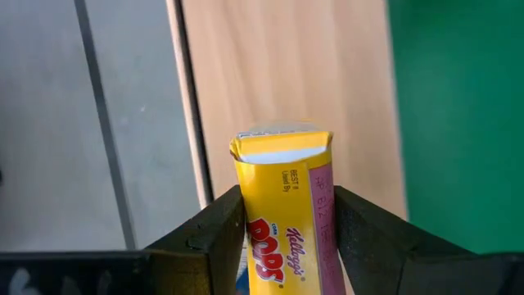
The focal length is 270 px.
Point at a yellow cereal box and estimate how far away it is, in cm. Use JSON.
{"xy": [282, 155], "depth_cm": 8.5}
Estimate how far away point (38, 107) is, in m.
1.57
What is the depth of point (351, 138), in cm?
24.6
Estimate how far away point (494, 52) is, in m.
0.24
